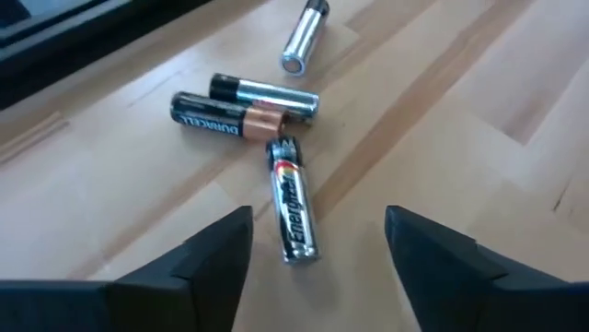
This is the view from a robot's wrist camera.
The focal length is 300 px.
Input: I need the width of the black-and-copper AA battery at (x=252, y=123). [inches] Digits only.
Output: 0.5
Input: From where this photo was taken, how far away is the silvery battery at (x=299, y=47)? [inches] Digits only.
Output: 5.6
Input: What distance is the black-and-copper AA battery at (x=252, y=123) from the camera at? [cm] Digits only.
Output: 12.1
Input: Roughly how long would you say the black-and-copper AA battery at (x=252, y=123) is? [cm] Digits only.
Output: 4.7
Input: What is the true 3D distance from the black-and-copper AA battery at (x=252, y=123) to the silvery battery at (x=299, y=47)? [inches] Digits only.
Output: 1.9
